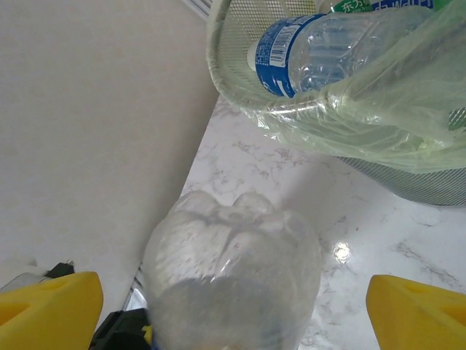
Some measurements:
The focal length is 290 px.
Input: My camera shows the thin liner bag located at (378, 109); should I move up or down in this frame to point straight at it?
Output: up
Input: Checking alignment with the thin liner bag located at (378, 109): does the arm go left or right?
Output: right
Input: Along the approach direction, how far must the gripper still advance to reach the thin liner bag located at (378, 109)? Measure in inches. No need to be exact.
Output: 2
